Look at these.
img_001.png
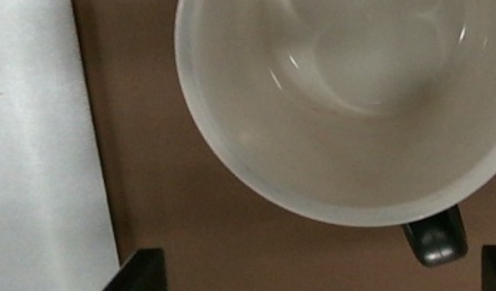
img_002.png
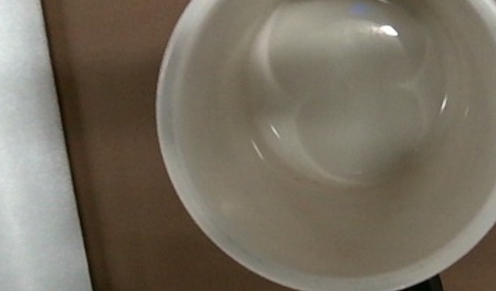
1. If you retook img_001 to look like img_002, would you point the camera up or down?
Up
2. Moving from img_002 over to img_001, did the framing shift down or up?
Down
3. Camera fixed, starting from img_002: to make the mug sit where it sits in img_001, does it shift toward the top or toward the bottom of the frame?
Toward the top
